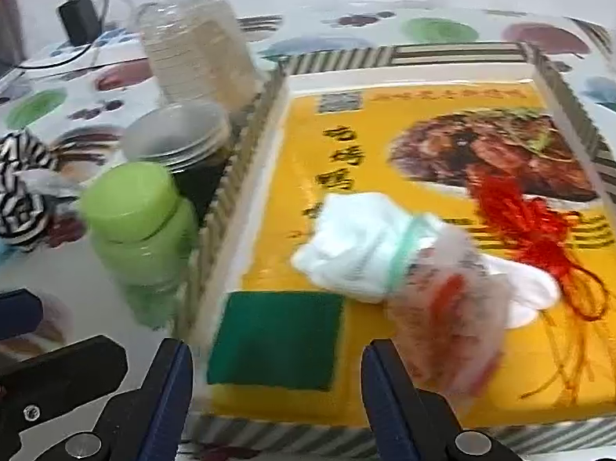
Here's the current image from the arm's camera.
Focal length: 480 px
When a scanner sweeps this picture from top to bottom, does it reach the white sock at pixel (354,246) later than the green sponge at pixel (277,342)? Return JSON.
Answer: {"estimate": "no"}
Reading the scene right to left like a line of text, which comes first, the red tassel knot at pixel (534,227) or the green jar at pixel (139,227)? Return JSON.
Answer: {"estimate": "the red tassel knot"}
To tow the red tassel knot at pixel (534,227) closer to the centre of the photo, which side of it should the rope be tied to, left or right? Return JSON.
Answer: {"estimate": "left"}
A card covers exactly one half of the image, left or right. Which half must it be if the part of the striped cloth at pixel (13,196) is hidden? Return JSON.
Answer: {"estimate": "left"}
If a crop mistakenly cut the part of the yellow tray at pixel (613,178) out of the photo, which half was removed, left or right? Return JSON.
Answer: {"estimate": "right"}
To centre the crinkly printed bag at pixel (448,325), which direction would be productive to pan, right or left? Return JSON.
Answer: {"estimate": "right"}
